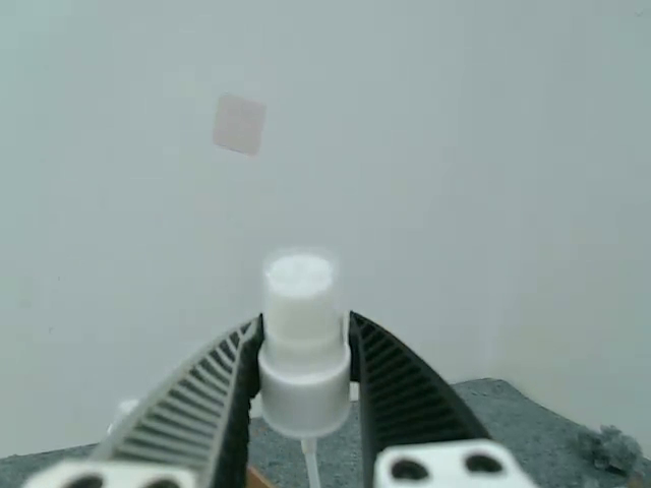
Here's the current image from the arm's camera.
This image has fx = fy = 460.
<question>Range to the spot at (x=63, y=176)? Answer in centimetres. Leave out the unit.</question>
<answer>43.5</answer>
<question>Range to the spot at (x=259, y=175)? Answer in centimetres. Leave out the unit.</question>
<answer>52.7</answer>
<question>Range to the spot at (x=106, y=33)? Answer in centimetres. Leave out the unit.</question>
<answer>42.5</answer>
